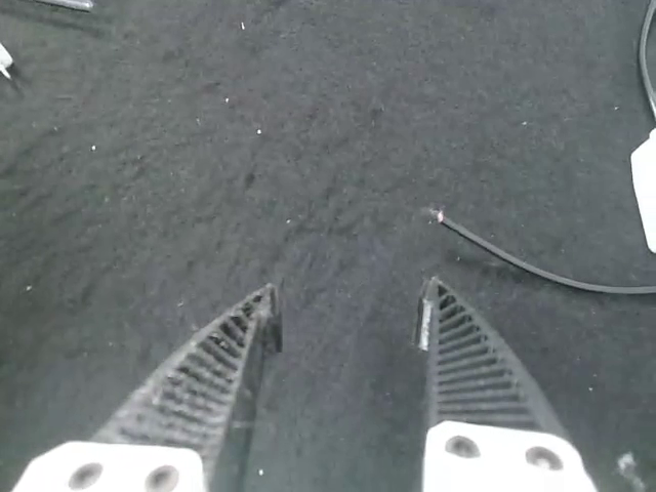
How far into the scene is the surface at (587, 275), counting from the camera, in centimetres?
Roughly 18.8 cm from the viewpoint.

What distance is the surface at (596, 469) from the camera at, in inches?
That's 6.4 in.

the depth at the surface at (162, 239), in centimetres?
The camera is 18.9 cm from the surface at (162, 239).

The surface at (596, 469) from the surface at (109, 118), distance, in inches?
Somewhere around 9.4 in.

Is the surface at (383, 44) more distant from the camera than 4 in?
Yes.

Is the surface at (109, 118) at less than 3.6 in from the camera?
No.

